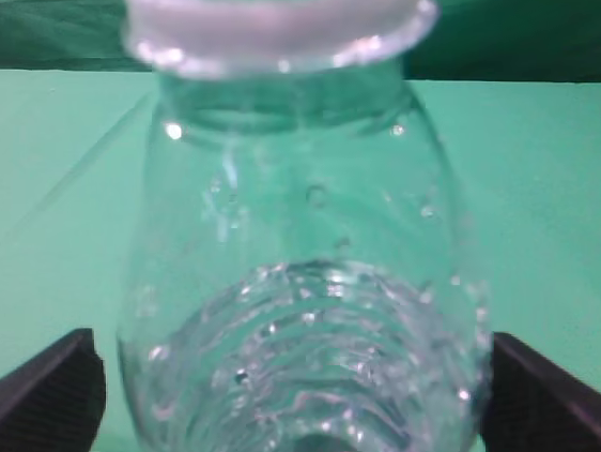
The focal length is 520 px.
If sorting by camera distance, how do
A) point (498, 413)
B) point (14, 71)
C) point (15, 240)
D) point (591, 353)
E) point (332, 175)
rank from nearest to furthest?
point (498, 413), point (591, 353), point (15, 240), point (332, 175), point (14, 71)

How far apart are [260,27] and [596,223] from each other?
0.286 meters

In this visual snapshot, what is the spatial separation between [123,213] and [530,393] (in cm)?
25.6

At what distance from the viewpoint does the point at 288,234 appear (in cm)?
28.3

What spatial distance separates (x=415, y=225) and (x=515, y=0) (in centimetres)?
23.8

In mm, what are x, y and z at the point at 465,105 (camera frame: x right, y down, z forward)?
(122, -89, 388)

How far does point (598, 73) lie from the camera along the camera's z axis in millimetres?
431

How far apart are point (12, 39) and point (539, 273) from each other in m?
0.513

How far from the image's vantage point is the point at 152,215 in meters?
0.306

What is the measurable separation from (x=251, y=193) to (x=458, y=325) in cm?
14.8

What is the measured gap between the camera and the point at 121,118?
40.6 cm

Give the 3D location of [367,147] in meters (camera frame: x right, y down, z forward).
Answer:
(0.045, -0.053, 0.354)

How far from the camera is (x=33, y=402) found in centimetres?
9.2

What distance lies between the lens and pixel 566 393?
9.0cm

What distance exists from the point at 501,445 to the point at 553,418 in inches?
0.91

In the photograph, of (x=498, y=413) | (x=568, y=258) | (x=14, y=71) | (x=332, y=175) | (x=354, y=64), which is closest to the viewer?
(x=498, y=413)

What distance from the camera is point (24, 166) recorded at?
35.5 cm

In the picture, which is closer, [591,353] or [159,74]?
[591,353]

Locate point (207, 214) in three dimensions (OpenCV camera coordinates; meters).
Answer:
(-0.054, -0.007, 0.305)

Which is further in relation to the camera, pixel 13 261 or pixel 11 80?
pixel 11 80

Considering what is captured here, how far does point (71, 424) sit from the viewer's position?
106mm

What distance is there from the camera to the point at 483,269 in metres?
0.252
